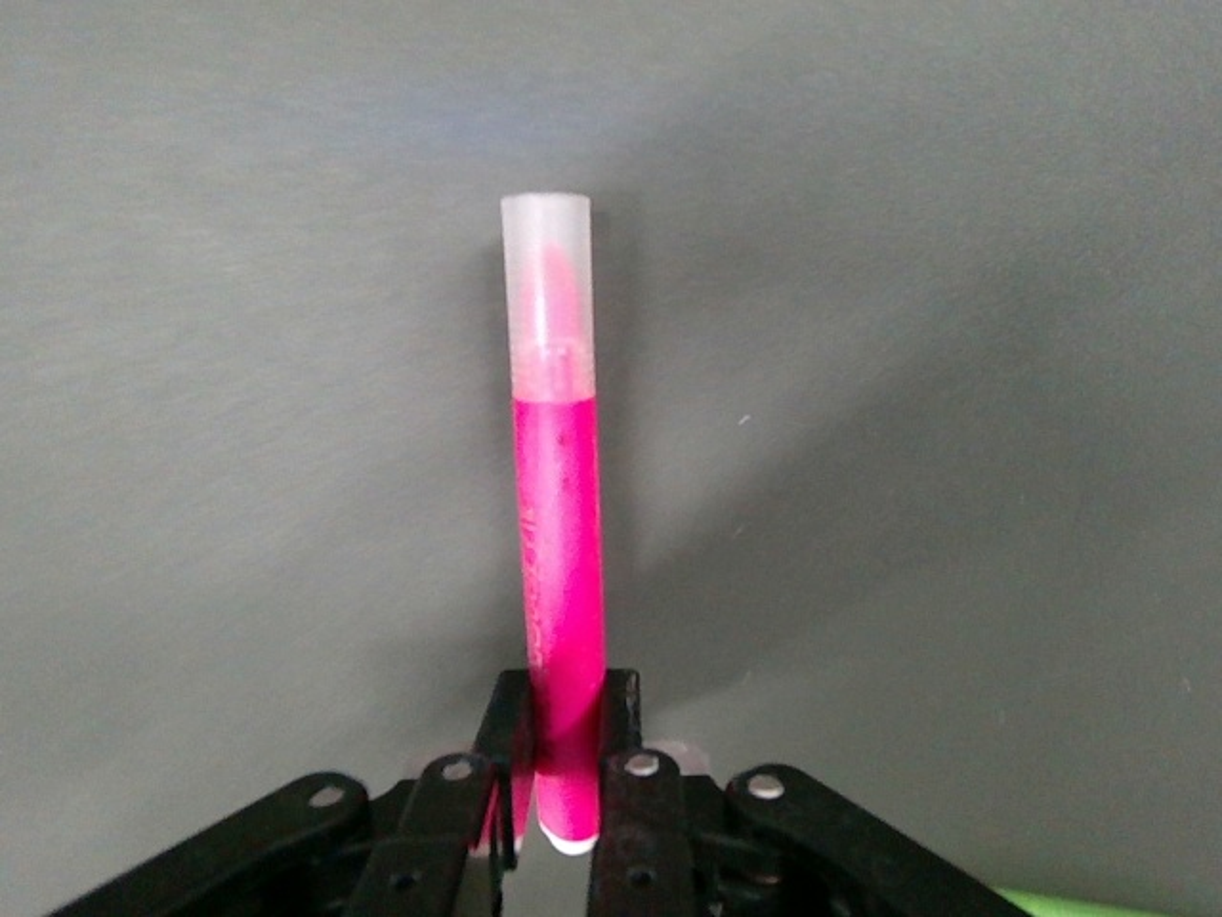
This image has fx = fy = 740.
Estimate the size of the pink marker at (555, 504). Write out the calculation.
Actual span ~ 13.0 cm
Endpoints: (545, 194), (568, 853)
Span in pixels = sqrt((568 - 545)**2 + (853 - 194)**2) = 659 px
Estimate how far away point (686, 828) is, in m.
0.097
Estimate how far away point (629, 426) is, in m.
0.159
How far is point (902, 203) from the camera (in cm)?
15.1
